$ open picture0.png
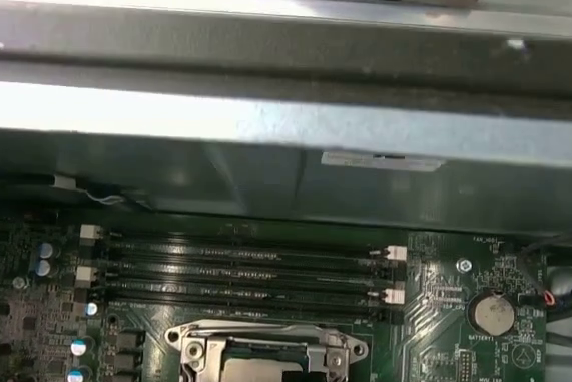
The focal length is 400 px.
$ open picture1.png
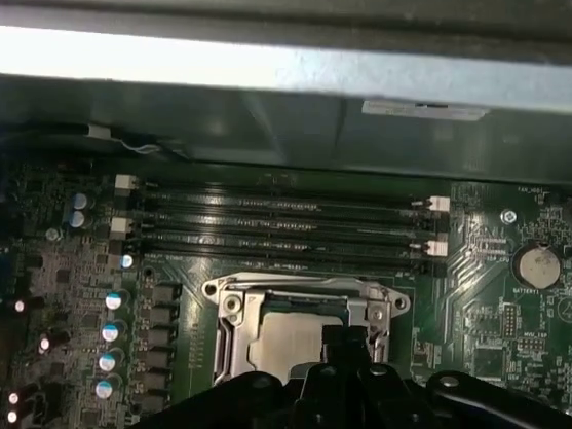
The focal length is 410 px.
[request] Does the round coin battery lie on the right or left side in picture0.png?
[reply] Right
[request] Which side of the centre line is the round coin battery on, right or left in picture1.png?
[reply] Right
